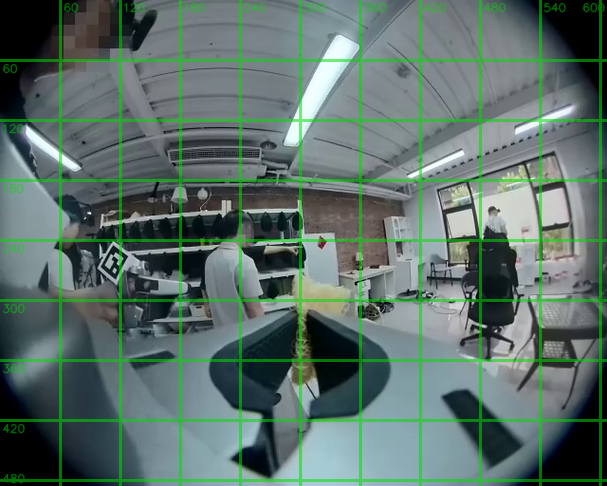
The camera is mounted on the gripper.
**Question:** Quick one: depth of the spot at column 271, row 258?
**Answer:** Looks like 1.97 m.

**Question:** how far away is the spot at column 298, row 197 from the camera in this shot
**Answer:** Roughly 2.76 m from the viewpoint.

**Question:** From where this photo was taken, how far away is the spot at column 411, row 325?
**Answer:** Around 1.65 m.

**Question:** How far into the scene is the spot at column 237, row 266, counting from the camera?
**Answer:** 0.76 m, roughly.

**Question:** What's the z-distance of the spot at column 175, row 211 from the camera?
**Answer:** Maybe 1.52 m.

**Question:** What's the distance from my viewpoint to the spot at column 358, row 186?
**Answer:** The spot at column 358, row 186 sits about 2.87 m away.

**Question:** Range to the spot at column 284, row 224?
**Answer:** The depth is 1.88 m.

